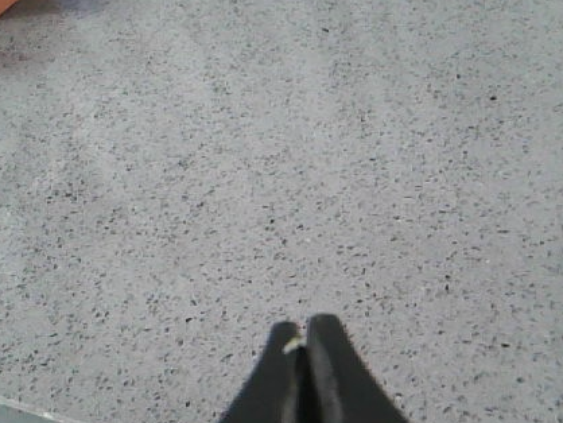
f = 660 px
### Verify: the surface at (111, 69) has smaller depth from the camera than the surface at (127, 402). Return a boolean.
false

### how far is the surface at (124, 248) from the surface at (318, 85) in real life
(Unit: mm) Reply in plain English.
The distance from the surface at (318, 85) to the surface at (124, 248) is 144mm.

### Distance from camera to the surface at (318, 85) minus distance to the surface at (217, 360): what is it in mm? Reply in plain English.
From the camera, the surface at (318, 85) is more distant than the surface at (217, 360) by 107mm.

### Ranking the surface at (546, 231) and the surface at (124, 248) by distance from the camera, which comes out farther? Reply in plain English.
Depth comparison of the surface at (546, 231) and the surface at (124, 248): the farther is the surface at (124, 248).

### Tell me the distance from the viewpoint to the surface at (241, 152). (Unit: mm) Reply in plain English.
Relative to the camera, the surface at (241, 152) sits at a depth of 358mm.

